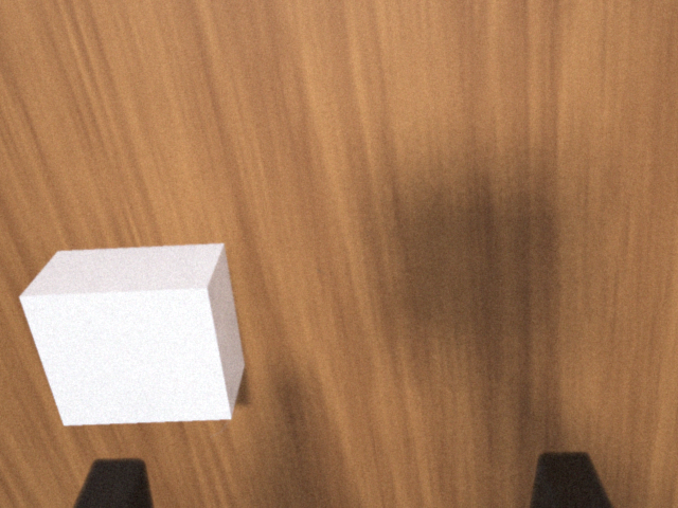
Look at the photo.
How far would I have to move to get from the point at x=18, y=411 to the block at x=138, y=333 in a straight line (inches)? 3.6 inches
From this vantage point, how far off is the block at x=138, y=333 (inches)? 8.5 inches
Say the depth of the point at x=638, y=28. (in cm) 19.4 centimetres
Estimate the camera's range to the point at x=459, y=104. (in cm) 20.7 centimetres
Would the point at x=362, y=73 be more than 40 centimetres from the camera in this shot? no
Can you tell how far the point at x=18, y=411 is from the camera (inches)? 10.7 inches
